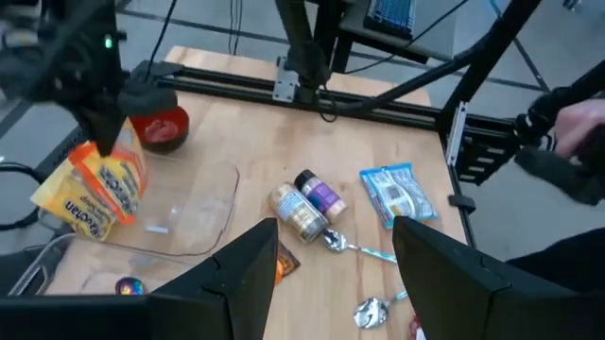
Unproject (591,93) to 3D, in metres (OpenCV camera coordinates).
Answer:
(0.644, -0.179, 0.683)

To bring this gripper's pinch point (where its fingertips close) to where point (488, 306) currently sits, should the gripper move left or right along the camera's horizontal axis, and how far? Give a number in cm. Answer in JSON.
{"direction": "right", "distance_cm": 2.5}

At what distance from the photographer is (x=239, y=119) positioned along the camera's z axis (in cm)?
72.6

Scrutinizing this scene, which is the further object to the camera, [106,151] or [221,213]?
[221,213]

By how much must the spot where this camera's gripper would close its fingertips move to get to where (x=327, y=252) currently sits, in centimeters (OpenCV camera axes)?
(3.1, 12.5, 45.0)

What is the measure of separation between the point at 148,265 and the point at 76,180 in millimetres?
171

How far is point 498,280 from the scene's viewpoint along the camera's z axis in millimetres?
62

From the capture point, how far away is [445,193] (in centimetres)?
68.7

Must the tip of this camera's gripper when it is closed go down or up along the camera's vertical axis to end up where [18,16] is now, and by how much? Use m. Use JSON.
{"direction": "up", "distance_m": 0.160}

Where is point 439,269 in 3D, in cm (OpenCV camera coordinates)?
(3.3, 2.4, 7.6)

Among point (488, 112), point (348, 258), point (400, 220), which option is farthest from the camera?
point (488, 112)

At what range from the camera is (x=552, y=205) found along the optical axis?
1.883m

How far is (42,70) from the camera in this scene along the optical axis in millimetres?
262

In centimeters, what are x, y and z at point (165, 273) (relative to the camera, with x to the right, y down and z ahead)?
(-22.7, 16.3, 49.6)

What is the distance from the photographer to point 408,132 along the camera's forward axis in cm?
78.9

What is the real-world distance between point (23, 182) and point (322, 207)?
5.076ft

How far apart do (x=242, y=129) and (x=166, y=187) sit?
21.2 cm

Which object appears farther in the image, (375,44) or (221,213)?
(375,44)

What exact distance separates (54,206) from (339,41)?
2.925ft

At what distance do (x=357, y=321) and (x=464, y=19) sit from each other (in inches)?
141.17

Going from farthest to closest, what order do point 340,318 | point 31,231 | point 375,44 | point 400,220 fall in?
point 31,231 > point 375,44 > point 340,318 > point 400,220

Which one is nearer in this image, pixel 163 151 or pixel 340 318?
pixel 340 318

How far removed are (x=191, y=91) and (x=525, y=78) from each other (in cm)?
306.2

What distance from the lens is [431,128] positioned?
2.632 ft

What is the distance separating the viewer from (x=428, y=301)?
82mm

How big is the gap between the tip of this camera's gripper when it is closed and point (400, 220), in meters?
0.023

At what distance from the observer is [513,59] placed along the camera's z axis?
2.884 metres
